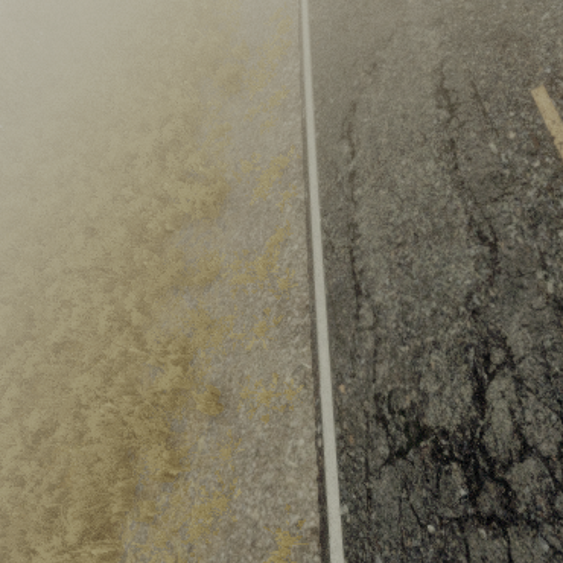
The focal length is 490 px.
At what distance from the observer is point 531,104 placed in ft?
19.4

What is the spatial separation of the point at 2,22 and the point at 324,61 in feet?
79.9

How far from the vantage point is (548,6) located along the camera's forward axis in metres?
6.41

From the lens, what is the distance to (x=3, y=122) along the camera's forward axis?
2004 cm

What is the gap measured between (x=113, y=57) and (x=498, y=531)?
16820 millimetres

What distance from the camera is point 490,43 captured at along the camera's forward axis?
6777mm

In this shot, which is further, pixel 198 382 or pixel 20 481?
pixel 20 481

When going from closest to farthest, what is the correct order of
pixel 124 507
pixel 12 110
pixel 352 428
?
1. pixel 352 428
2. pixel 124 507
3. pixel 12 110

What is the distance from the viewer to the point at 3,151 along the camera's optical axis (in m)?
18.2

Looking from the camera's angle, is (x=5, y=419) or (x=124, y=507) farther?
(x=5, y=419)

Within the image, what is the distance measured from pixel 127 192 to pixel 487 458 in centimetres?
982

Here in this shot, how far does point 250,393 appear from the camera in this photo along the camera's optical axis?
7.09m

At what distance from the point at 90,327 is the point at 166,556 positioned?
489cm

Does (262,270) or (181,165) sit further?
(181,165)

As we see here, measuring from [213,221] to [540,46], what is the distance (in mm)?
6265

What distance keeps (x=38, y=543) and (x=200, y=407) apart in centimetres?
379

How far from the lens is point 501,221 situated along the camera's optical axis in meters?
5.56

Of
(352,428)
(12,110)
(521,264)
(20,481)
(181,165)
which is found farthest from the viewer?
(12,110)

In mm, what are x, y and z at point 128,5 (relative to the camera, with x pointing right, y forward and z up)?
(-5586, 17869, 10281)

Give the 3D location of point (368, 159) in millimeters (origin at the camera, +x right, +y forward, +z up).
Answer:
(1393, 7380, 1942)

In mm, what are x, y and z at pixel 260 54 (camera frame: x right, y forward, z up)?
(-459, 11218, 5436)

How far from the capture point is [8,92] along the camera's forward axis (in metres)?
19.2

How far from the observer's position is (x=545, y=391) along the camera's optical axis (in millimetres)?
4591
